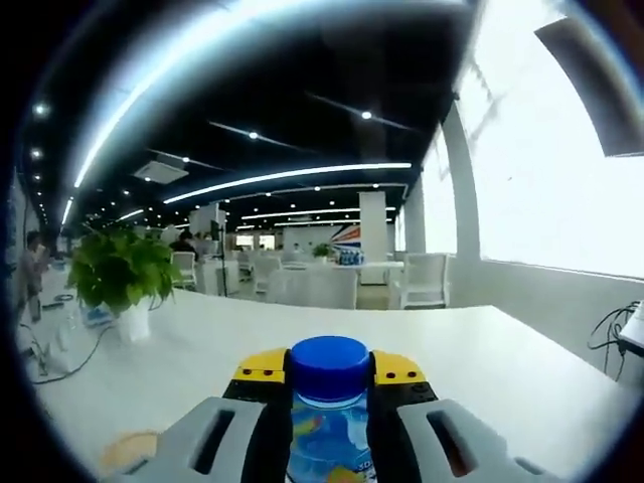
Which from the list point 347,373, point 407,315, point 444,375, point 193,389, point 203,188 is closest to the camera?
point 347,373

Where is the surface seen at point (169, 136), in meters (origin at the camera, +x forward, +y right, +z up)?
(2.245, -2.471, 1.716)

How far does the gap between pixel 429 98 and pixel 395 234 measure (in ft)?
11.175

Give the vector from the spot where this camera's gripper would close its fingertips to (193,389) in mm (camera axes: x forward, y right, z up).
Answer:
(144, -267, -211)

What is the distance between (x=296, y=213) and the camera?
190.44 inches

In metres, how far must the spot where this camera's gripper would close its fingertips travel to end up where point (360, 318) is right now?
0.675

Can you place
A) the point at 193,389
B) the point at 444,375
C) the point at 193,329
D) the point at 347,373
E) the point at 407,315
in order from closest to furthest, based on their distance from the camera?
1. the point at 347,373
2. the point at 193,389
3. the point at 444,375
4. the point at 193,329
5. the point at 407,315

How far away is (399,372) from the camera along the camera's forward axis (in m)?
0.075

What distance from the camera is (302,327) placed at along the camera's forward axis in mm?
677

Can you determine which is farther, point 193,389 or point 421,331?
point 421,331

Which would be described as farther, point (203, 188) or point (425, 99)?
point (203, 188)

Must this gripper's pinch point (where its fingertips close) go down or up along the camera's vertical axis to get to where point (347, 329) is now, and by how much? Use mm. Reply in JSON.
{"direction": "down", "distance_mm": 209}

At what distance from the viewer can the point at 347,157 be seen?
3631mm

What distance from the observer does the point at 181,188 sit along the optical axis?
4019 millimetres

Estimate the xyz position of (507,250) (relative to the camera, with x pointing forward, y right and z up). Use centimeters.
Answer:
(118.7, 132.0, -1.6)

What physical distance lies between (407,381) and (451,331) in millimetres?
624

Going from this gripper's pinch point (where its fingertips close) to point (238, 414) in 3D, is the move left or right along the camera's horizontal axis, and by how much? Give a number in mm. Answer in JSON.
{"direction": "left", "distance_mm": 40}

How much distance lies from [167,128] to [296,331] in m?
3.351

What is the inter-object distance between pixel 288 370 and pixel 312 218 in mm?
4795

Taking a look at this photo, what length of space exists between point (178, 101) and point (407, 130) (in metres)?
3.289

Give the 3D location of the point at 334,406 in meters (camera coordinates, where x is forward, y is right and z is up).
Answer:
(0.079, 0.002, -0.073)

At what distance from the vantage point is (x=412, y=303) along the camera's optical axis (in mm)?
1850

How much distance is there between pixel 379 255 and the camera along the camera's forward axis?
14.695ft

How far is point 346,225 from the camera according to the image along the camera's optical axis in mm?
4709

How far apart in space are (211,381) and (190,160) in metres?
4.011

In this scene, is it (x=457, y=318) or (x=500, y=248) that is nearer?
(x=457, y=318)

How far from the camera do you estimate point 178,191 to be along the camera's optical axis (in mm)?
4070
